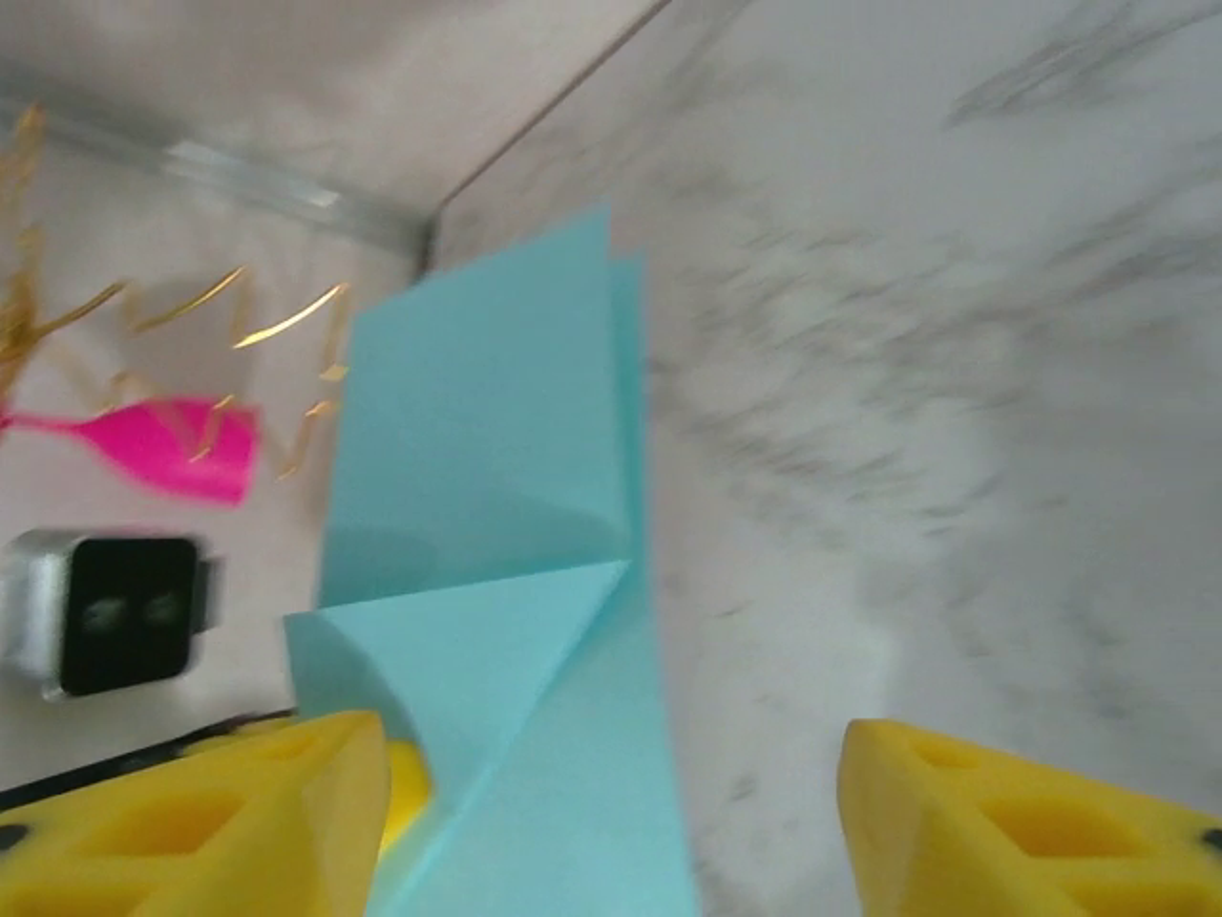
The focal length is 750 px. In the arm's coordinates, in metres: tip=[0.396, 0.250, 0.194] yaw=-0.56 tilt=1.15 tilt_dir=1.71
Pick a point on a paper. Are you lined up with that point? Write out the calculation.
Paper: at (501, 480)
Going straight down, the gripper lands at: (1192, 746)
Offset right in the picture: about -0.084 m
Offset up in the picture: about 0.063 m
Picture right, in the arm's axes = (cos(yaw), sin(yaw)) = (cos(-0.56), sin(-0.56)) = (0.847, -0.531)
Picture up, in the arm's axes = (-sin(yaw), cos(yaw)) = (0.531, 0.847)
Move = offset right * picture right + offset up * picture up = -0.084 * (0.847, -0.531) + 0.063 * (0.531, 0.847) = (-0.038, 0.098) m
Goal = tip + move = (0.396, 0.250) + (-0.038, 0.098) = (0.358, 0.348) m
Distance to move = sqrt((-0.038)^2 + 0.098^2) = 0.105 m
Lined up (within 0.02 m)? 0.105 >= 0.02, so no
